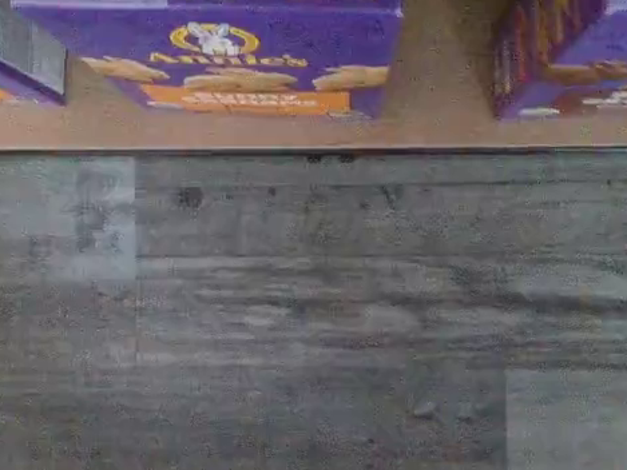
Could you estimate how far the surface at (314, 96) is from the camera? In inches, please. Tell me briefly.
The estimated depth of the surface at (314, 96) from the camera is 16.1 inches.
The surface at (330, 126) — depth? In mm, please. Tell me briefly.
The surface at (330, 126) lies at roughly 479 millimetres from the camera.
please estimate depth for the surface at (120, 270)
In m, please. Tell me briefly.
The surface at (120, 270) appears at a camera distance of 0.550 metres.
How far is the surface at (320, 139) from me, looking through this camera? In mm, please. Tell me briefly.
The camera is separated from the surface at (320, 139) by 481 millimetres.
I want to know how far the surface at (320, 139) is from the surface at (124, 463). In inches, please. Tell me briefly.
Taking depth into account, the surface at (320, 139) and the surface at (124, 463) are 10.2 inches apart.
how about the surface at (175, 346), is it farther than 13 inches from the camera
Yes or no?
yes
